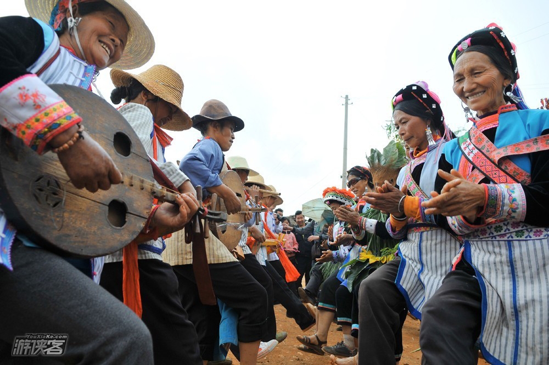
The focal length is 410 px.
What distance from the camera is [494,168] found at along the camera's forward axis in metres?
2.30

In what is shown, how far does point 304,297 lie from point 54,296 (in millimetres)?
7561

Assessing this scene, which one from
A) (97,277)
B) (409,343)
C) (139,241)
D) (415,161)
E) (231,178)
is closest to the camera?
(97,277)

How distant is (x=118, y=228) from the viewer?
1.87 metres

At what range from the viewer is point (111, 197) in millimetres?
1895

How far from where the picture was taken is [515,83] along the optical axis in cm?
256

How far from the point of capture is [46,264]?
1.49 m

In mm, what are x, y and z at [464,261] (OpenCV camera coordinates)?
(1159, 485, 2500)

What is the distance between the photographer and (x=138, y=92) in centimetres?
317

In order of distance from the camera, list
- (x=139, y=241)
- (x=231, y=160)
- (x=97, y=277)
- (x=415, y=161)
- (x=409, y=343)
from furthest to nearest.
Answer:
(x=231, y=160) > (x=409, y=343) > (x=415, y=161) > (x=139, y=241) > (x=97, y=277)

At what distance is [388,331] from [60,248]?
2157mm

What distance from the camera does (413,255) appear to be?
298cm

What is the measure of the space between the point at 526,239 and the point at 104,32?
2471mm

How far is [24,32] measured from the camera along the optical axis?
1594 millimetres

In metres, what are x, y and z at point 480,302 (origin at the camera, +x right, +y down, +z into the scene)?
(1.14, 0.66, 2.28)

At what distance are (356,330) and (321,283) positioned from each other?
2.63 meters

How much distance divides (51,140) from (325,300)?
503cm

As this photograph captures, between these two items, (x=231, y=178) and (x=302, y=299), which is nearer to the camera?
(x=231, y=178)

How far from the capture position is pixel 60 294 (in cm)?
146

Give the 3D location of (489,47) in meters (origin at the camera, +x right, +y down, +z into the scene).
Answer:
(1.34, -0.84, 2.56)

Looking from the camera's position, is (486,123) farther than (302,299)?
No

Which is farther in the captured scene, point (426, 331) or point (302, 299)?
point (302, 299)

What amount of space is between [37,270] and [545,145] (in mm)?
2449
